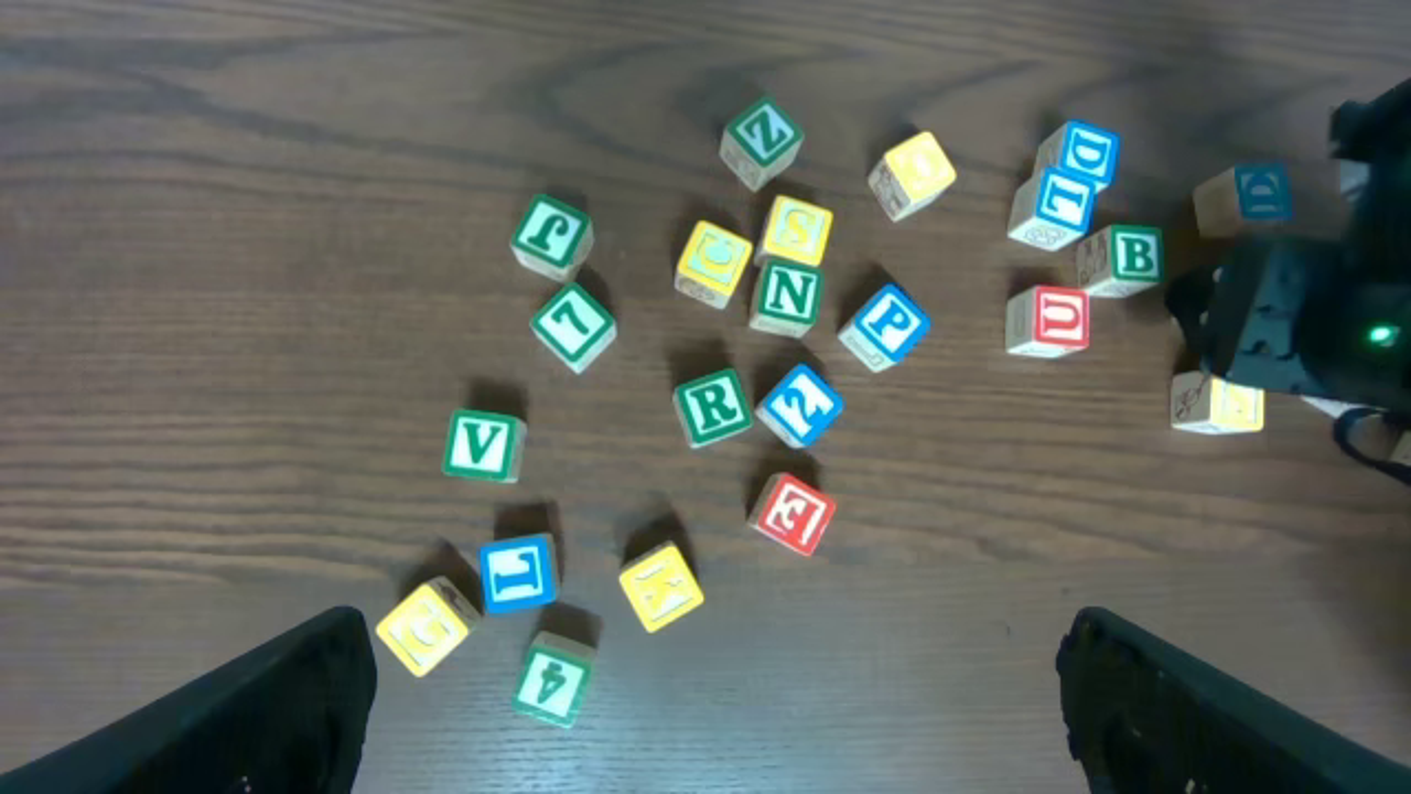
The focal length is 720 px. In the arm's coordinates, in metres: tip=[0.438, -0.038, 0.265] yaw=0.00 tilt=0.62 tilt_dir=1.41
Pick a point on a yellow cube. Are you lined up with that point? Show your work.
Yellow cube: pixel (658, 583)
Where the gripper would land if lowered vertically: (646, 551)
Gap right in the image: about 0.006 m
Gap up in the image: about -0.015 m
Image right, in the arm's axes = (cos(yaw), sin(yaw)) = (cos(0.00), sin(0.00)) = (1.000, 0.000)
Image up, in the arm's axes = (-sin(yaw), cos(yaw)) = (0.000, 1.000)
Move = gap right * image right + gap up * image up = 0.006 * (1.000, 0.000) + (-0.015) * (0.000, 1.000) = (0.006, -0.015) m
Target = tip + move = (0.438, -0.038) + (0.006, -0.015) = (0.444, -0.053) m
Distance to move = sqrt(0.006^2 + (-0.015)^2) = 0.016 m
Lined up (within 0.02 m)? 0.016 < 0.02, so yes
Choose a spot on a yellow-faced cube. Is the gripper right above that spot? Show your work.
Yellow-faced cube: pixel (433, 618)
Where the gripper would land if lowered vertically: (646, 551)
Gap right in the image: about -0.094 m
Gap up in the image: about -0.030 m
Image right, in the arm's axes = (cos(yaw), sin(yaw)) = (cos(0.00), sin(0.00)) = (1.000, 0.000)
Image up, in the arm's axes = (-sin(yaw), cos(yaw)) = (0.000, 1.000)
Move = gap right * image right + gap up * image up = -0.094 * (1.000, 0.000) + (-0.030) * (0.000, 1.000) = (-0.094, -0.030) m
Target = tip + move = (0.438, -0.038) + (-0.094, -0.030) = (0.344, -0.068) m
Distance to move = sqrt((-0.094)^2 + (-0.030)^2) = 0.099 m
Lined up (within 0.02 m)? 0.099 >= 0.02, so no
